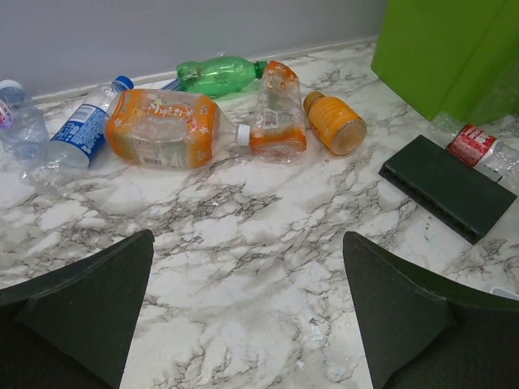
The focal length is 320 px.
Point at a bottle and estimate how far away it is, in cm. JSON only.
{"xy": [336, 123], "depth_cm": 45.7}
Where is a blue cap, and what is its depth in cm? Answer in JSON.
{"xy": [123, 80], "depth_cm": 51.9}
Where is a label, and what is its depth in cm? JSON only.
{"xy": [82, 131], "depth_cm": 43.5}
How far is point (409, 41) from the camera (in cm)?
53.7
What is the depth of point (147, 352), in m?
0.326
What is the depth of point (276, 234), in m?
0.413
